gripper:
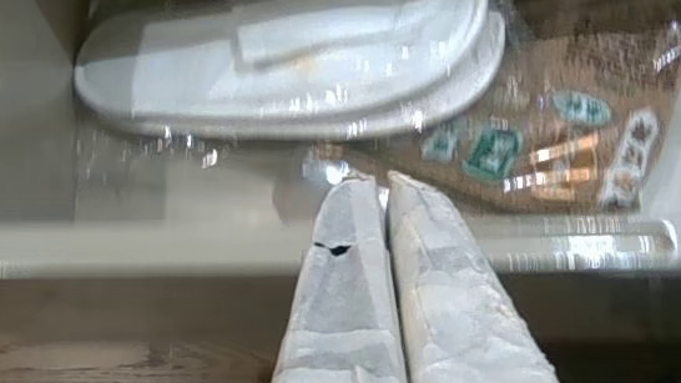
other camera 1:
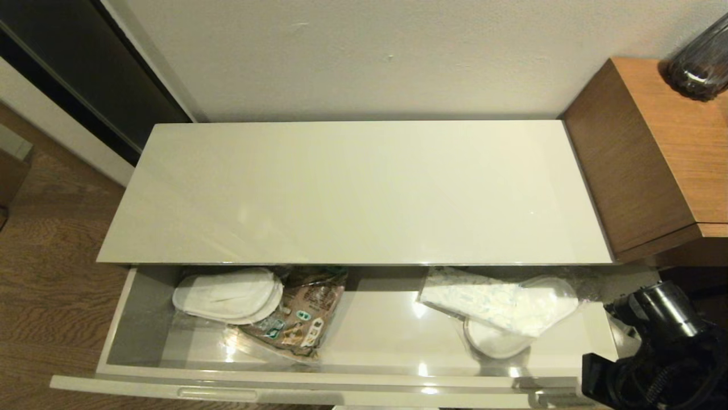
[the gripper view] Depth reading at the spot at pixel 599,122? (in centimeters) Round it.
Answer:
51 cm
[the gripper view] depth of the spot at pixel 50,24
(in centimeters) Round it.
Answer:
50 cm
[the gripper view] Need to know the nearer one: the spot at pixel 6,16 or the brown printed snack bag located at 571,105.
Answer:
The spot at pixel 6,16
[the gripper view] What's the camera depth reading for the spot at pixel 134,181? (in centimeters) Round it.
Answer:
55 cm
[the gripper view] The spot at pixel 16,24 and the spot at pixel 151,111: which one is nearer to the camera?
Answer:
The spot at pixel 16,24
